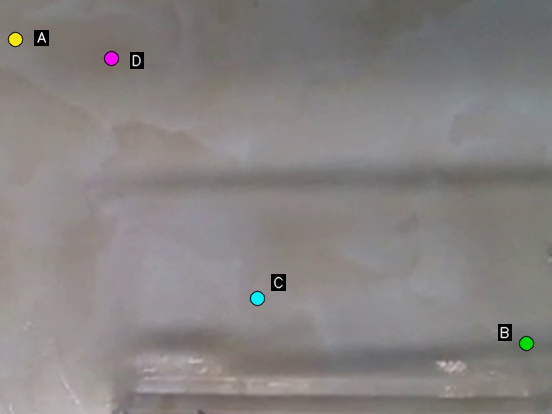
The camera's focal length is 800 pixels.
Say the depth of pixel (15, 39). 17.0cm
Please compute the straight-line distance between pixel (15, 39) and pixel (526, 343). 13.3cm
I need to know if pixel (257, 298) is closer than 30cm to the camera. yep
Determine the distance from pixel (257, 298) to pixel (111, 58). 6.3cm
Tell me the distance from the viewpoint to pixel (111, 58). 17.2cm
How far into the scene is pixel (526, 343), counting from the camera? 19.1cm
